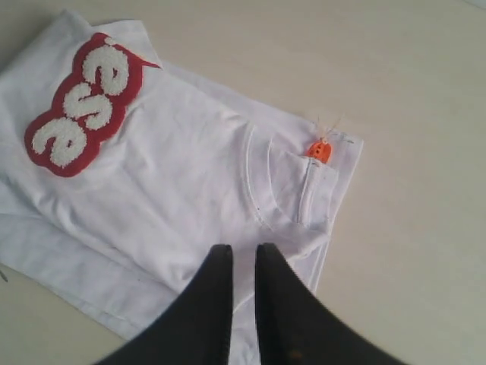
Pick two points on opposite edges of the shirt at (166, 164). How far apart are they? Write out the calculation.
Actual size ≈ 23.5 cm
Endpoints: (87, 314), (211, 82)
Apparent size = √((211 - 87)² + (314 - 82)²) = 263 px
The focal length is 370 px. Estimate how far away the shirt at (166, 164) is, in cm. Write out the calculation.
Distance from the camera = focal length · actual size / apparent size = 370 · 23.5 / 263 = 33.1 cm
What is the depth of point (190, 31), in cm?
40.2
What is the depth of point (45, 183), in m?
0.310
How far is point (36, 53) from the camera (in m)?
0.352
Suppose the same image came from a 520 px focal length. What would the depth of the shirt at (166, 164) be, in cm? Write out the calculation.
Distance from the camera = focal length · actual size / apparent size = 520 · 23.5 / 263 = 46.5 cm
